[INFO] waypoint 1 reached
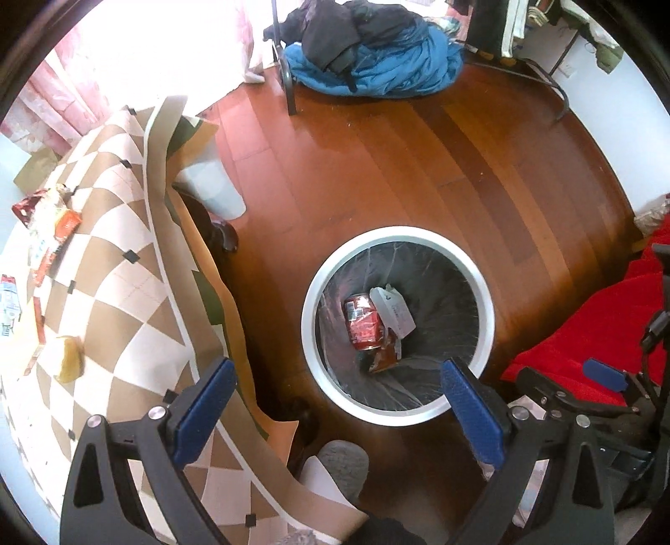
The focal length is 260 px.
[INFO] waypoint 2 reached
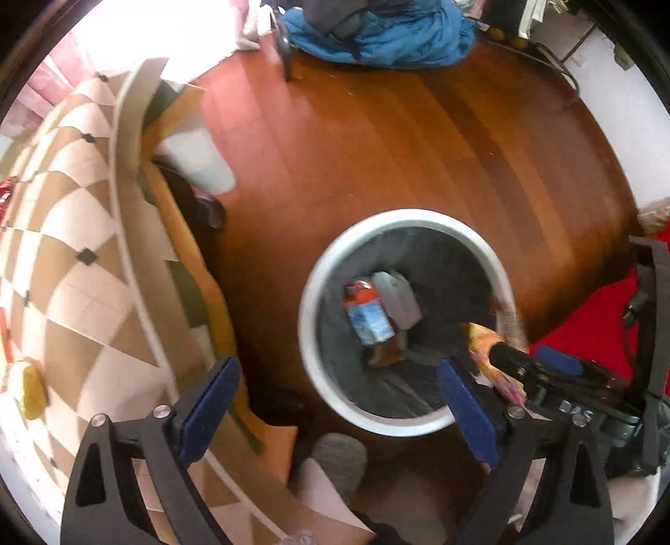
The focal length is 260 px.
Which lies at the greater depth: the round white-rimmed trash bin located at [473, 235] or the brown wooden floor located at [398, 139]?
the brown wooden floor
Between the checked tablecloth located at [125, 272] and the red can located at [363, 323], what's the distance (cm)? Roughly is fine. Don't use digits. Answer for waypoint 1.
forty-two centimetres
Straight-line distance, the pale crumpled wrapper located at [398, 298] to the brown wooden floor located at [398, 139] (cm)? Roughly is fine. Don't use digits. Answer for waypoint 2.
forty-two centimetres
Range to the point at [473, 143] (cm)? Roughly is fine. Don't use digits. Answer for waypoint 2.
fifty-eight centimetres
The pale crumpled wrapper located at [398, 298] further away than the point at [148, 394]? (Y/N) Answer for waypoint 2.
Y
